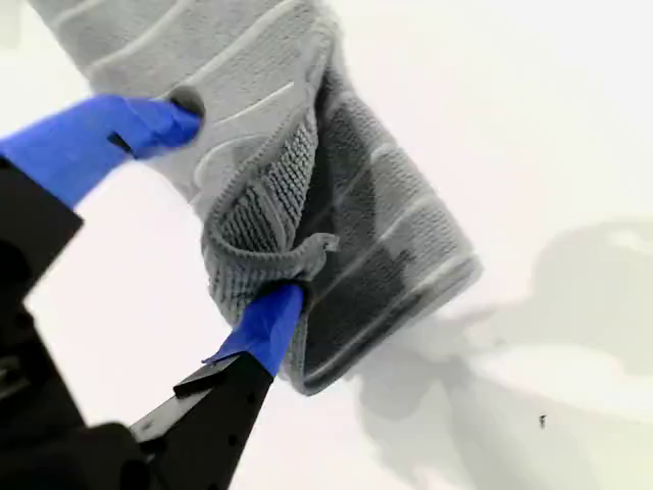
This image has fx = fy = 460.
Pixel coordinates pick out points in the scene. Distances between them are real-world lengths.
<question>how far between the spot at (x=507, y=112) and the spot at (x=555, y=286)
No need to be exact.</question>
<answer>7 centimetres</answer>
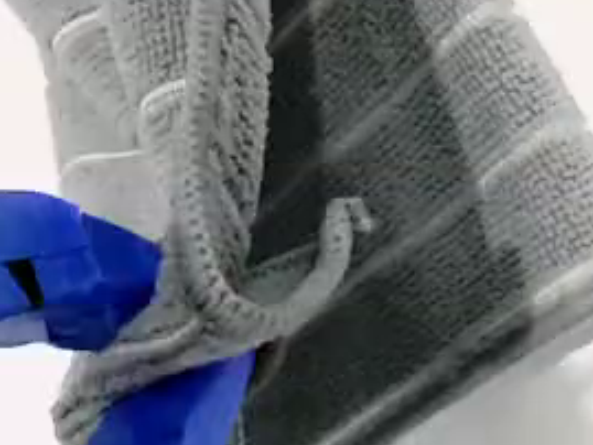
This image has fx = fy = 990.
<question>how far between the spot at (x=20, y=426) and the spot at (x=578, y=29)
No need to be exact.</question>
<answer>16 centimetres</answer>
